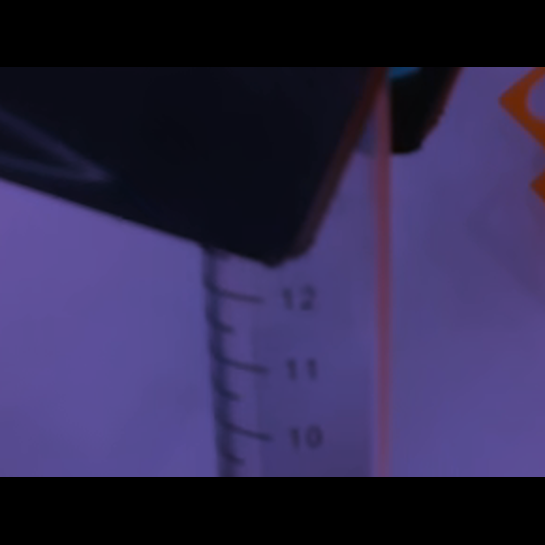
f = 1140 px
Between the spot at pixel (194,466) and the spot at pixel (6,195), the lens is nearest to the spot at pixel (194,466).
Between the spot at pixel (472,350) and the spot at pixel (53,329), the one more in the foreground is the spot at pixel (472,350).
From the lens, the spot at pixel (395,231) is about 381 mm away.
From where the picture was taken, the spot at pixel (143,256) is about 417 mm away.
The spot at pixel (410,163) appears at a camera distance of 391 mm.
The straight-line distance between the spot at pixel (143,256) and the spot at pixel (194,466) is 84 mm.
